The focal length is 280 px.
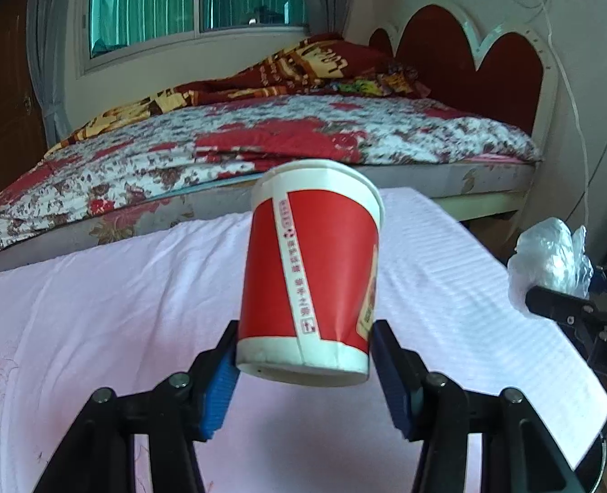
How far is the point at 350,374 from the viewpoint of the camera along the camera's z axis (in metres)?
0.087

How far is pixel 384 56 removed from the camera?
1.130m

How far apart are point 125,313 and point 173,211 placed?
232 mm

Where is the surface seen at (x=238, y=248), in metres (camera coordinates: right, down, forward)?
(-0.090, 0.003, 0.376)

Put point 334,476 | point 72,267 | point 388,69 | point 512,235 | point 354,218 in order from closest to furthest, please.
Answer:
point 354,218
point 334,476
point 72,267
point 512,235
point 388,69

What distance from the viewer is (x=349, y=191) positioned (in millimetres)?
108

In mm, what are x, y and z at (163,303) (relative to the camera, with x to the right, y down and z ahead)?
(-168, 67, 297)

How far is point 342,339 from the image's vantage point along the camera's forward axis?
8.2cm

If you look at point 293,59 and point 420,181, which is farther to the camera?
point 293,59

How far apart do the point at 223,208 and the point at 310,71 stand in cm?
103.3

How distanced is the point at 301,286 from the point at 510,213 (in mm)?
1150

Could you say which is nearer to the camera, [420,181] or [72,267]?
[72,267]

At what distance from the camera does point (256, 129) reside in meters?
0.562

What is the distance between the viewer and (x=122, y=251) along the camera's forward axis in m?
0.373

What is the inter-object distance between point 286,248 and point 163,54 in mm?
1925

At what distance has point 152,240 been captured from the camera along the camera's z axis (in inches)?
15.48

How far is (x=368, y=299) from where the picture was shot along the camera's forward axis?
3.92 inches

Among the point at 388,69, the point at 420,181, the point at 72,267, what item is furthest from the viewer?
the point at 388,69

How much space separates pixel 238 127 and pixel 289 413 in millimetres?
606

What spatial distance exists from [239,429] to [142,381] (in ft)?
0.362

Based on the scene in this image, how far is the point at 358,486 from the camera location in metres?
0.148

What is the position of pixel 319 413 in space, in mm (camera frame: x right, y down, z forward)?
(13, 139, 202)

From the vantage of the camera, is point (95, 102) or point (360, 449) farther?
point (95, 102)
